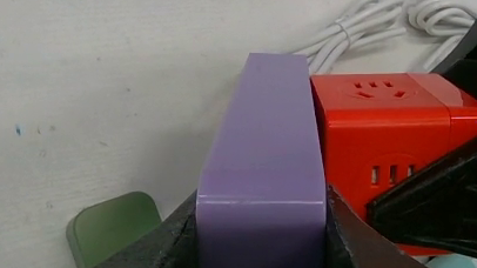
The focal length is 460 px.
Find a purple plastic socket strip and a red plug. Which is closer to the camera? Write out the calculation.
Purple plastic socket strip: at (261, 188), depth: about 11.1 cm
Red plug: at (384, 124), depth: about 15.3 cm
Depths: 11.1 < 15.3
Answer: purple plastic socket strip
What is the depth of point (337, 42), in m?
0.419
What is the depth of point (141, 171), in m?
0.295
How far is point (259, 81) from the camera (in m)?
0.179
